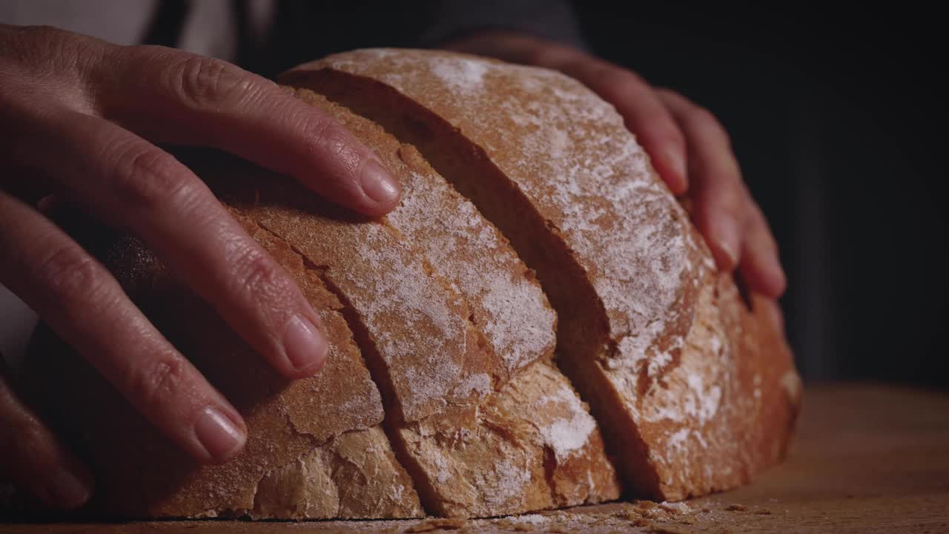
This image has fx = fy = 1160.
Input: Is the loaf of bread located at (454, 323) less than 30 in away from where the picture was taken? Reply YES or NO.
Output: YES
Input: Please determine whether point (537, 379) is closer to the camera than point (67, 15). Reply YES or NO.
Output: YES
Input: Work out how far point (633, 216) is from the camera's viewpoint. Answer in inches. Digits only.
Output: 15.2
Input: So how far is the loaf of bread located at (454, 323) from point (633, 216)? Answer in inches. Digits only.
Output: 3.0
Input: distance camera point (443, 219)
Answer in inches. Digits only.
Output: 14.4
